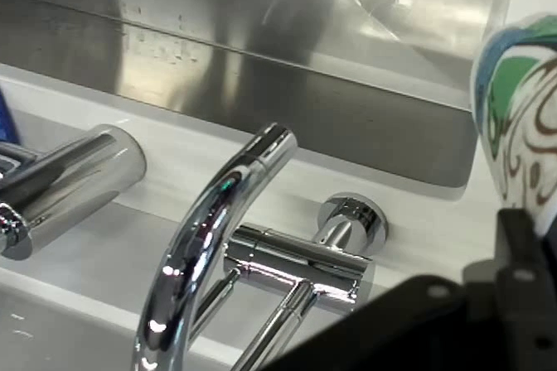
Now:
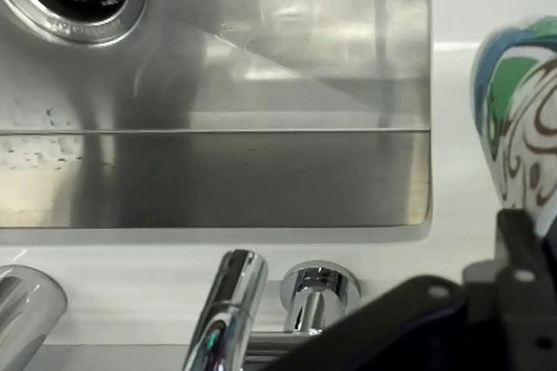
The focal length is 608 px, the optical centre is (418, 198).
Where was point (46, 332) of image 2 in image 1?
[120, 190]
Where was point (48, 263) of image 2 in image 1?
[142, 134]
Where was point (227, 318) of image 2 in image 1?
[245, 171]
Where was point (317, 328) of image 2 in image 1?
[339, 249]
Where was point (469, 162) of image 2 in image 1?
hidden
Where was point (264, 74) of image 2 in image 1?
[371, 32]
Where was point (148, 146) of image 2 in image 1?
[252, 67]
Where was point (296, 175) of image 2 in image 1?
[366, 124]
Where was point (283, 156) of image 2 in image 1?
[361, 106]
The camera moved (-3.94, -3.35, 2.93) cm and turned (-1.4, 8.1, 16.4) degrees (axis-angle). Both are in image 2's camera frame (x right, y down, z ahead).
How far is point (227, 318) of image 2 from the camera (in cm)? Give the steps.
Match in image 1: (245, 171)
Lens distortion: small
With the camera's turn undone = (245, 171) rotated by (1.4, -8.1, -16.4) degrees = (146, 220)
Parallax in y = 220 - 318 = -98 px
Pixels from centre = 220 - 198 = 22 px
Depth = (focal length * move down - pixels from centre * move ahead) / parallax = (608 * (-3.35) - 22 * 2.93) / (-98) = (-2036.8 - 64.46) / (-98) = -2101.26 / (-98) = 21.4 cm
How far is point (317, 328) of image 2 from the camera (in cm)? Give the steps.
Match in image 1: (339, 249)
Lens distortion: small
With the camera's turn undone = (339, 249) rotated by (1.4, -8.1, -16.4) degrees = (267, 269)
Parallax in y = 269 - 328 = -59 px
Pixels from centre = 269 - 198 = 71 px
Depth = (focal length * move down - pixels from centre * move ahead) / parallax = (608 * (-3.35) - 71 * 2.93) / (-59) = (-2036.8 - 208.03) / (-59) = -2244.83 / (-59) = 38.0 cm
